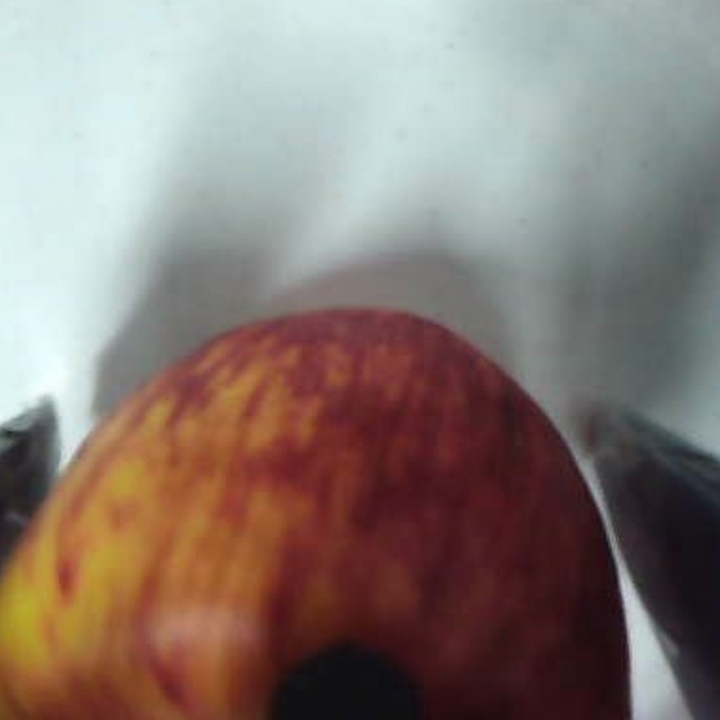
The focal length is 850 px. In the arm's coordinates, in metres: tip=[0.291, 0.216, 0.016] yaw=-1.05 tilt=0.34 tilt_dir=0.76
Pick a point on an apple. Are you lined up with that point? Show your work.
Apple: pixel (318, 511)
Going straight down, the gripper lands at: (331, 427)
Error right in the picture ≈ 0.002 m
Error up in the picture ≈ 0.006 m, after correcting for the viewing angle (in raw pixels, the point is below the landing spot)
Picture right, in the arm's axes = (cos(yaw), sin(yaw)) = (cos(-1.05), sin(-1.05)) = (0.498, -0.867)
Picture up, in the arm's axes = (-sin(yaw), cos(yaw)) = (0.867, 0.498)
Move = error right × picture right + error up × picture up = 0.002 × (0.498, -0.867) + 0.006 × (0.867, 0.498) = (0.006, 0.001) m
Goal = tip + move = (0.291, 0.216) + (0.006, 0.001) = (0.297, 0.217) m
Length of the move = √(0.006² + 0.001²) = 0.006 m
Lined up (within 0.02 m)? 0.006 < 0.02, so yes
